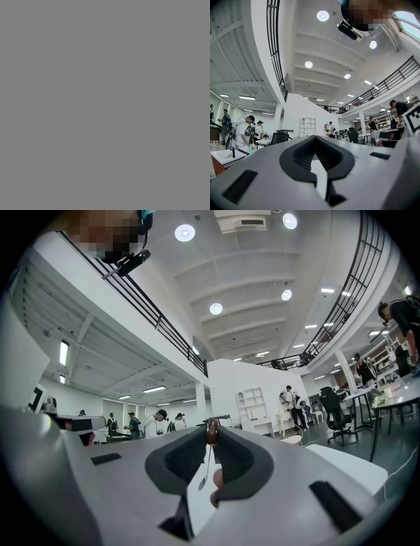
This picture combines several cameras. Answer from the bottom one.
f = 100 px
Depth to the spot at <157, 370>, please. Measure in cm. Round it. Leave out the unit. 263
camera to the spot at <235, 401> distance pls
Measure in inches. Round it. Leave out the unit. 156
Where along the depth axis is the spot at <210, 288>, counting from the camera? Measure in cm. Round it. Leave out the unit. 386
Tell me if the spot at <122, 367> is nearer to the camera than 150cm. No.
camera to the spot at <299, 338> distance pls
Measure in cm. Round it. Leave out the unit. 637
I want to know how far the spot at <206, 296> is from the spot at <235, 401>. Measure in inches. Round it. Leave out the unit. 209
